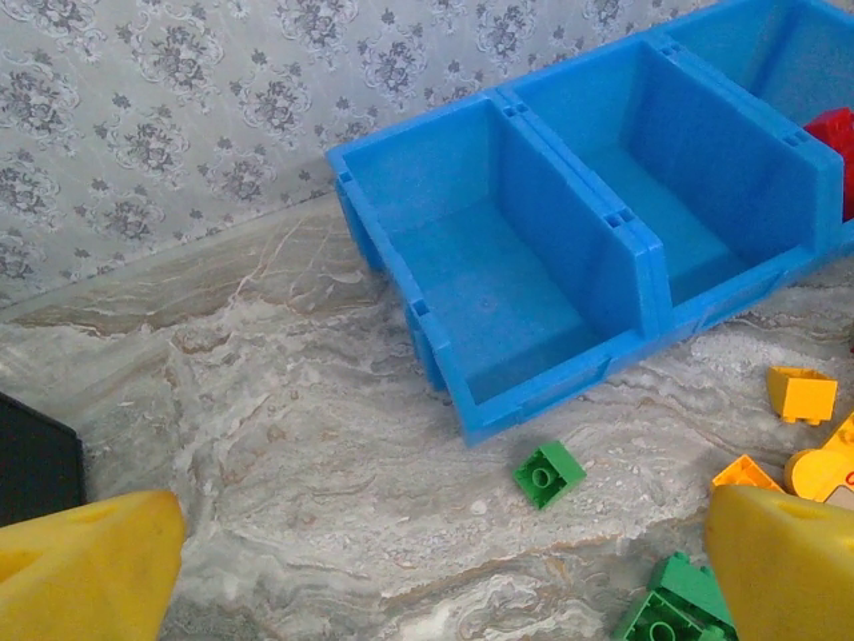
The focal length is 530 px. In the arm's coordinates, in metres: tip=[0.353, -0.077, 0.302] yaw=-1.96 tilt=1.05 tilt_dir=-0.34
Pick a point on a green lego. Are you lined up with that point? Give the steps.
Green lego: at (550, 473)
Spot straight below the gripper: (484, 634)
Gap right in the image ≈ 0.050 m
Gap up in the image ≈ 0.093 m
Image right, in the arm's axes = (cos(yaw), sin(yaw)) = (cos(-1.96), sin(-1.96)) = (-0.379, -0.925)
Image up, in the arm's axes = (-sin(yaw), cos(yaw)) = (0.925, -0.379)
Move = gap right × image right + gap up × image up = 0.050 × (-0.379, -0.925) + 0.093 × (0.925, -0.379) = (0.067, -0.081) m
New position = tip + move = (0.353, -0.077) + (0.067, -0.081) = (0.420, -0.158) m
Distance to move = √(0.067² + (-0.081)²) = 0.105 m
Lined up (within 0.02 m)? 0.105 ≥ 0.02, so no
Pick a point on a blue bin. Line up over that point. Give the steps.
Blue bin: at (570, 219)
Spot straight below the gripper: (484, 634)
Gap right in the image ≈ 0.080 m
Gap up in the image ≈ 0.259 m
Image right, in the arm's axes = (cos(yaw), sin(yaw)) = (cos(-1.96), sin(-1.96)) = (-0.379, -0.925)
Image up, in the arm's axes = (-sin(yaw), cos(yaw)) = (0.925, -0.379)
Move = gap right × image right + gap up × image up = 0.080 × (-0.379, -0.925) + 0.259 × (0.925, -0.379) = (0.209, -0.172) m
New position = tip + move = (0.353, -0.077) + (0.209, -0.172) = (0.562, -0.249) m
Distance to move = √(0.209² + (-0.172)²) = 0.271 m
Lined up before moving (within 0.02 m)? 0.271 ≥ 0.02, so no
